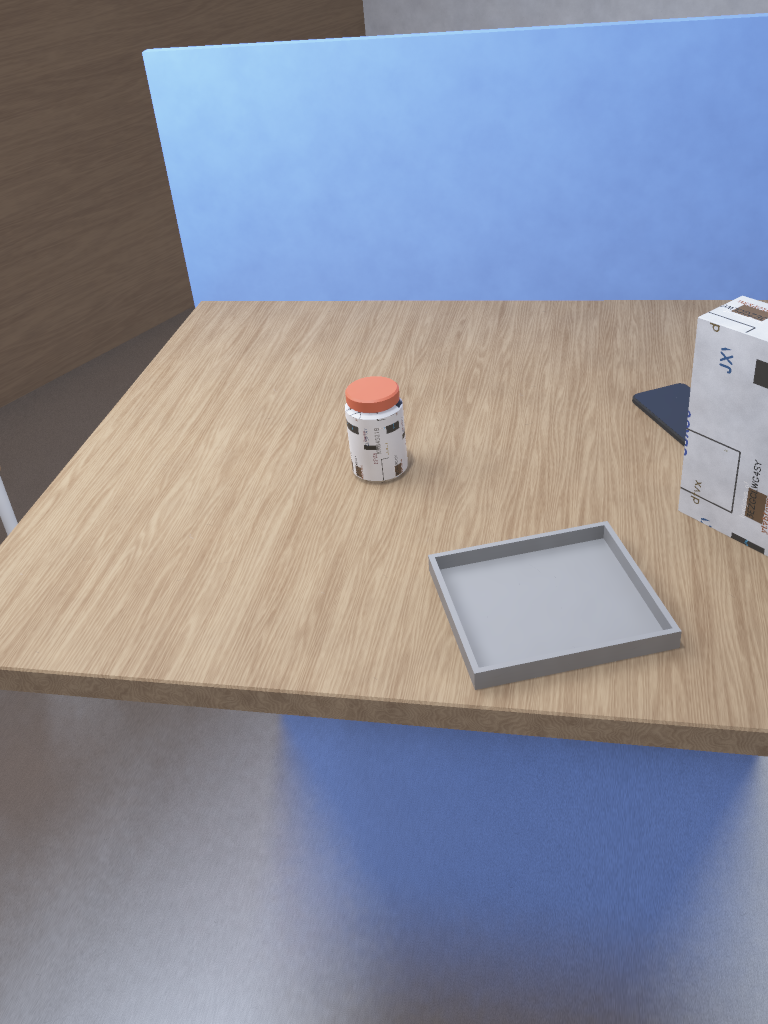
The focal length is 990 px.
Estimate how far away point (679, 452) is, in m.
1.069
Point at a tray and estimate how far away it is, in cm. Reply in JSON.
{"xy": [549, 604], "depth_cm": 88.2}
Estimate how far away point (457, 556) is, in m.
0.931
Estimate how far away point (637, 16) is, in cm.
348.5
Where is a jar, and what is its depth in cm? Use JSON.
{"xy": [376, 429], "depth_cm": 102.7}
